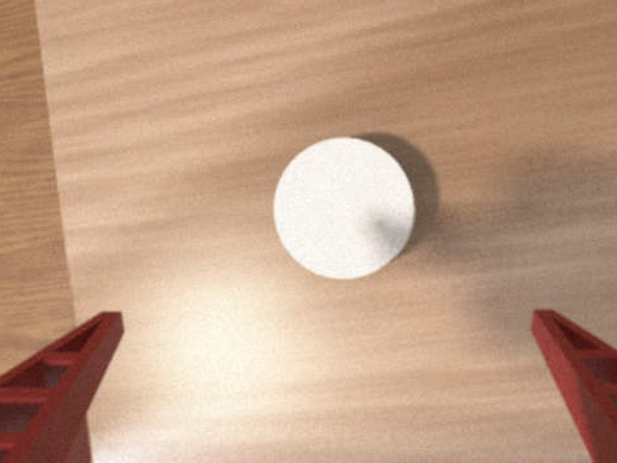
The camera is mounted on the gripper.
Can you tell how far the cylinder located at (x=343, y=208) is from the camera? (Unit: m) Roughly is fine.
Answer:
Close to 0.23 meters.
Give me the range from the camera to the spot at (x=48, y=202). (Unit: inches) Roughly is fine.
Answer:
37 inches, roughly.
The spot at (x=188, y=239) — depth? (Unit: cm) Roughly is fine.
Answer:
Around 26 centimeters.
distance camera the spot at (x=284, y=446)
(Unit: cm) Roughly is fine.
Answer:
Looks like 25 centimeters.
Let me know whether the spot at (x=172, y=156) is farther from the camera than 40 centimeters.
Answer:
No.
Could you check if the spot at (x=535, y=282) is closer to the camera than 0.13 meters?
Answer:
No.
